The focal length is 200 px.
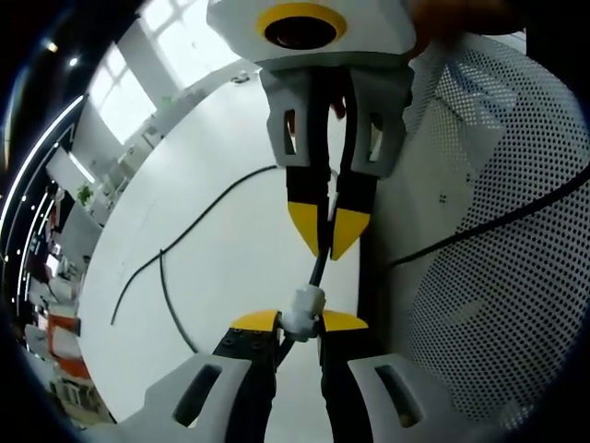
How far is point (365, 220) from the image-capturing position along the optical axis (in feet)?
0.360

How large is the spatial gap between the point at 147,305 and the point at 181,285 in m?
0.116

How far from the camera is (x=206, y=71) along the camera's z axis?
5.514ft

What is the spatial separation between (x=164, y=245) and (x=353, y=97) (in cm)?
42.3

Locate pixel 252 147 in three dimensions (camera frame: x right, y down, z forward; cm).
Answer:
(-10.8, -18.1, 43.3)

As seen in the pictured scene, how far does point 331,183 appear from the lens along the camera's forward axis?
0.290 meters

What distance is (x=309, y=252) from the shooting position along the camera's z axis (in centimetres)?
23.9

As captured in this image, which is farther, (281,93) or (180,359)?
(180,359)

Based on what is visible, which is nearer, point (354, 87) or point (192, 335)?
point (354, 87)

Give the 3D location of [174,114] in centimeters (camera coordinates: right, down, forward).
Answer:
(-96.3, -84.8, 113.9)

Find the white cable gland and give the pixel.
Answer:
[303, 305]

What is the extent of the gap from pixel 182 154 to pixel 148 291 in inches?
20.41

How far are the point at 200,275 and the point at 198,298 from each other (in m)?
0.038

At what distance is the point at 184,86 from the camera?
1801 millimetres

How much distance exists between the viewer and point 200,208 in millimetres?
367

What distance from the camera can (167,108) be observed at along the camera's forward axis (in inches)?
42.57

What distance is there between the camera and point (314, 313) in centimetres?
9.6
